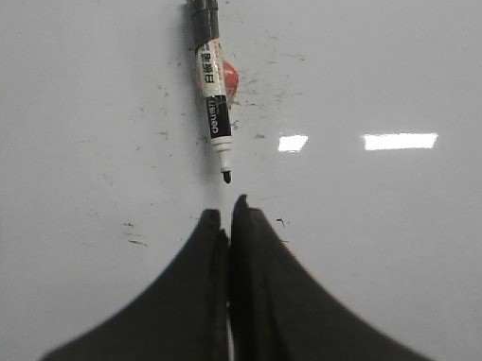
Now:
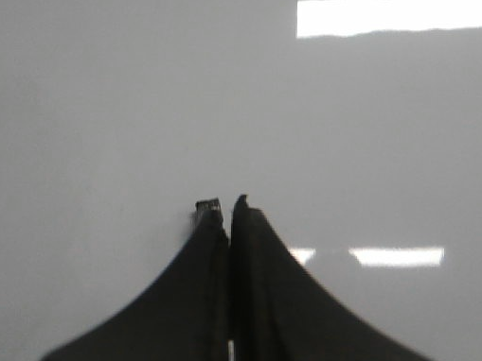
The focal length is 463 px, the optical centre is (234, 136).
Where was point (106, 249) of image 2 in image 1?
[84, 46]
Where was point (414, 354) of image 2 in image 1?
on the gripper
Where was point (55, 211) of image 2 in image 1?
[21, 4]
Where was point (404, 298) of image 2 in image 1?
[421, 99]
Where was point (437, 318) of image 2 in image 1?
[457, 119]
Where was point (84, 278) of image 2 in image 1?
[61, 78]
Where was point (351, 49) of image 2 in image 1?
out of view
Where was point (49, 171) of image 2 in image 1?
out of view
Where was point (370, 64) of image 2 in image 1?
out of view
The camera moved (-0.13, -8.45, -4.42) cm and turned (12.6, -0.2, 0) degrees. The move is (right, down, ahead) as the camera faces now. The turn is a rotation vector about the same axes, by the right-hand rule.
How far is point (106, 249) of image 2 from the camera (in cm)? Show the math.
Match in image 1: (84, 46)
Lens distortion: small
With the camera's turn undone = (84, 46) rotated by (-12.6, 0.2, 0) degrees = (88, 149)
Shift in y = 149 - 249 = -100 px
Pixels from centre = 149 - 136 = 13 px
Depth = (focal length × move down - pixels from centre × move ahead) / shift = (463 × (-8.45) - 13 × (-4.42)) / (-100) = (-3912.35 - (-57.46)) / (-100) = -3854.89 / (-100) = 38.5 cm
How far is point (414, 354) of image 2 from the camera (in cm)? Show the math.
Match in image 1: it moves with the camera, so can't triangulate
Depth ≈ 6.3 cm
